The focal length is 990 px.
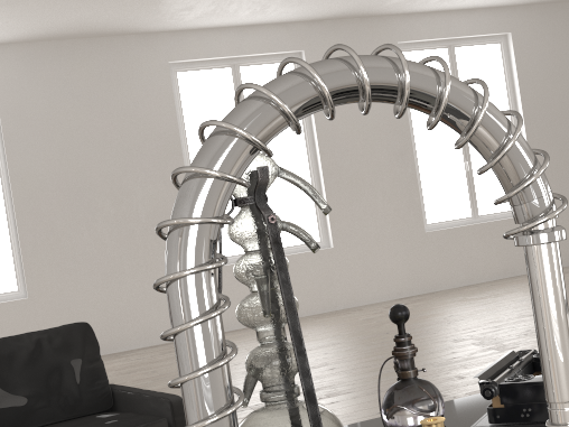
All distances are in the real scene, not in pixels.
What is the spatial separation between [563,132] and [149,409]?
1043 centimetres

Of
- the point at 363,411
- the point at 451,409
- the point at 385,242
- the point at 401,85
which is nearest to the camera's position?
the point at 401,85

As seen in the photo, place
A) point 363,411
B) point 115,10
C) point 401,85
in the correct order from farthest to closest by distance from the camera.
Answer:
point 115,10
point 363,411
point 401,85

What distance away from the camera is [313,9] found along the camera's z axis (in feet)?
40.5

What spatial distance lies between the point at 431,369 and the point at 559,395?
7.43m

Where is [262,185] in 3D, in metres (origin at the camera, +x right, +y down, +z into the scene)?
(-0.03, -0.05, 1.64)

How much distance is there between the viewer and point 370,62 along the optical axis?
1.32ft

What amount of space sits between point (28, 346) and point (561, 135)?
10.4 m

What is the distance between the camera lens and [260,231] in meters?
1.64

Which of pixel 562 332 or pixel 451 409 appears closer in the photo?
pixel 562 332

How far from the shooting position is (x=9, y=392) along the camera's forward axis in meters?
5.18

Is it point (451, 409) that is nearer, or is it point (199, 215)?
point (199, 215)

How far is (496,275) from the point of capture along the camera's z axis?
13715mm

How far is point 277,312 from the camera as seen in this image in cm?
163

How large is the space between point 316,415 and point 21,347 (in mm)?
4017

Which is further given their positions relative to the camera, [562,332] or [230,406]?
[562,332]

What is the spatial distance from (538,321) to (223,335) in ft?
0.46

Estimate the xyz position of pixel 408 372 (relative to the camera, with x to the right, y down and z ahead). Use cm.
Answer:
(23, 29, 182)

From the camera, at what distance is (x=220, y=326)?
38 centimetres

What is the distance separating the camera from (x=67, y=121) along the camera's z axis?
481 inches

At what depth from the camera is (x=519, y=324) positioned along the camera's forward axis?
926cm

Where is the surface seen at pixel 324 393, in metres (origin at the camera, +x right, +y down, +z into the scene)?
(0.30, 1.35, 7.42)

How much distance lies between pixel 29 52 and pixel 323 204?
1102cm
